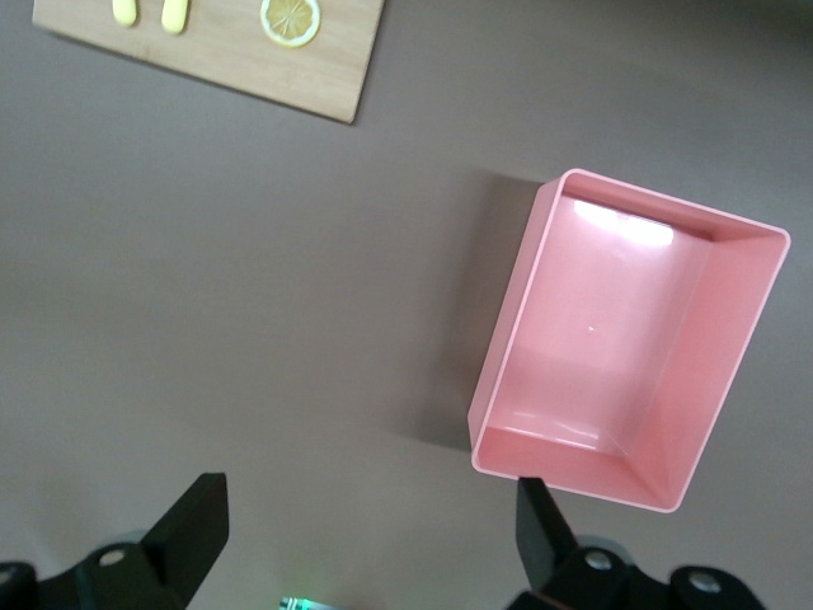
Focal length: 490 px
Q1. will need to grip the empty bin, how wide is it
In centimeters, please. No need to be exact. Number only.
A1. 25

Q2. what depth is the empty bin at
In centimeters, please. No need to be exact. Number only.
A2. 50

